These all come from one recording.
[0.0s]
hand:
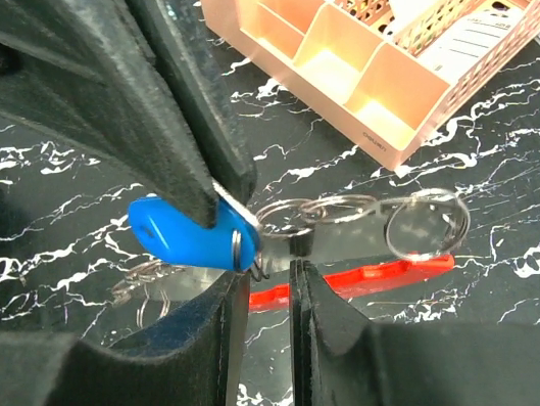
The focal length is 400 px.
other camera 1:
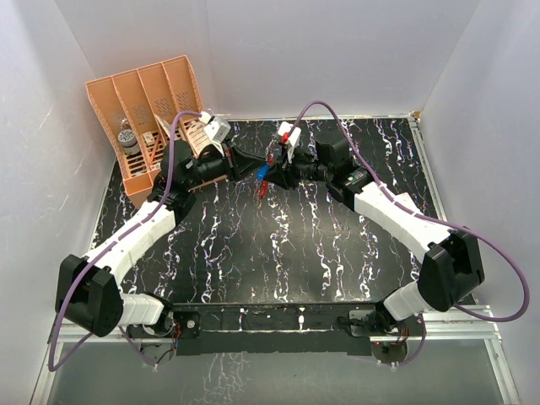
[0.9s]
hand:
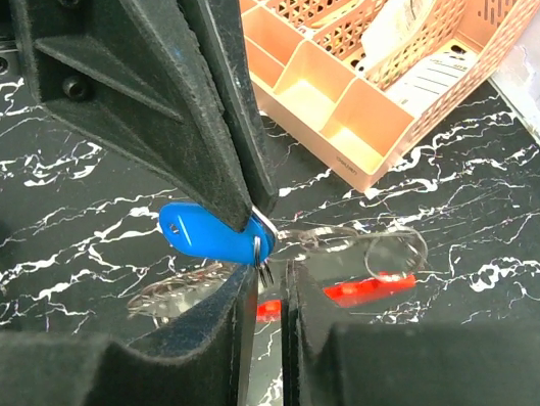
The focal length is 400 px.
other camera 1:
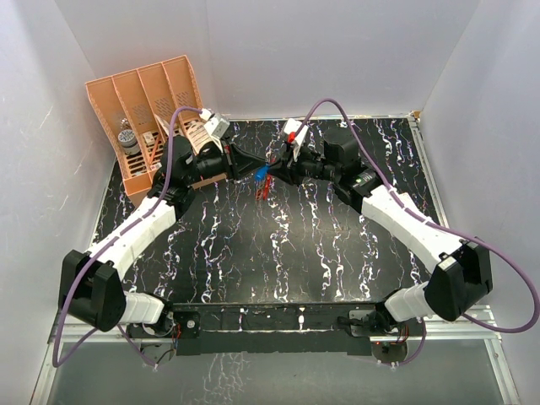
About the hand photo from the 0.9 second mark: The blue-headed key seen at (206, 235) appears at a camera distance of 14 cm.
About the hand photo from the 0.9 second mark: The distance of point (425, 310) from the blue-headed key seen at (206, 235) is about 35 cm.
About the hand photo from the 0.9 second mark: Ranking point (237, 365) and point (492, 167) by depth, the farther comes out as point (492, 167).
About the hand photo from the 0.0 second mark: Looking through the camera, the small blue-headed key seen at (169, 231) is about 11 cm away.
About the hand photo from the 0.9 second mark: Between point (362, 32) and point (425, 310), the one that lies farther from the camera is point (362, 32).
